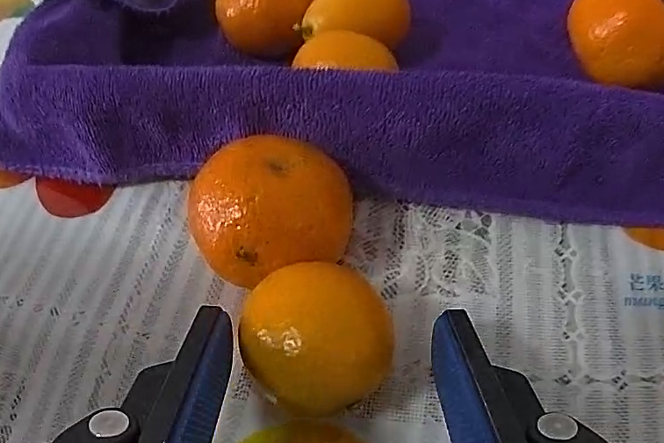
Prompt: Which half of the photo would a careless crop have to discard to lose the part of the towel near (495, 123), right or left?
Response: Right.

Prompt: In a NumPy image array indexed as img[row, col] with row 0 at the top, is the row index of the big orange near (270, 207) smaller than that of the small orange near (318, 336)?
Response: Yes.

